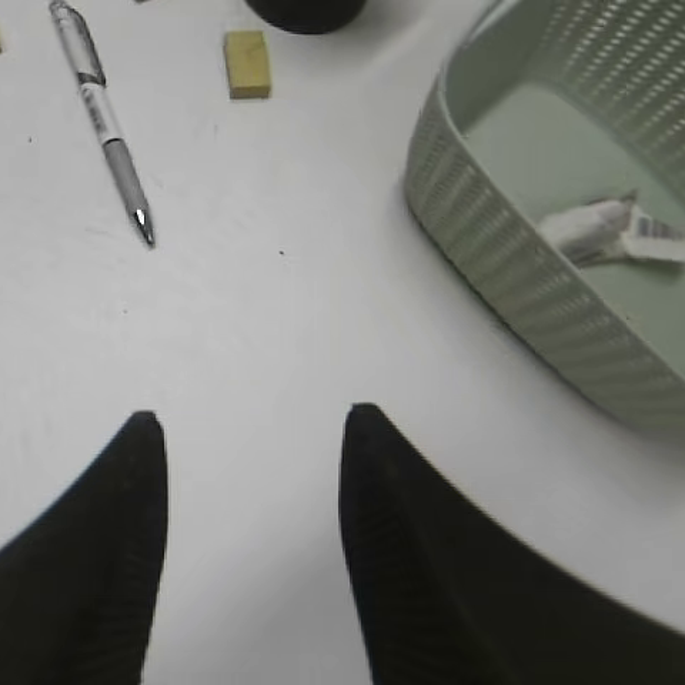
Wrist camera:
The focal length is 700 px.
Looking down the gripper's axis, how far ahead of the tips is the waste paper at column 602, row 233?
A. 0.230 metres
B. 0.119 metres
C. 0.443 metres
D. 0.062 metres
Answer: A. 0.230 metres
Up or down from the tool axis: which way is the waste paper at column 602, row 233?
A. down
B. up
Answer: A. down
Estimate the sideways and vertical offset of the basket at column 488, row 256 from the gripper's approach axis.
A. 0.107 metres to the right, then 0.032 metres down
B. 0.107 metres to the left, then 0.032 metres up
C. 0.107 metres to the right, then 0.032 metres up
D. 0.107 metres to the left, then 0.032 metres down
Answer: A. 0.107 metres to the right, then 0.032 metres down
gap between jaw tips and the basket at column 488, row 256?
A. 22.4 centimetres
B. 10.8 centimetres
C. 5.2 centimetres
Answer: A. 22.4 centimetres
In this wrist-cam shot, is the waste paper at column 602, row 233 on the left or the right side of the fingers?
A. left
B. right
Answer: B. right
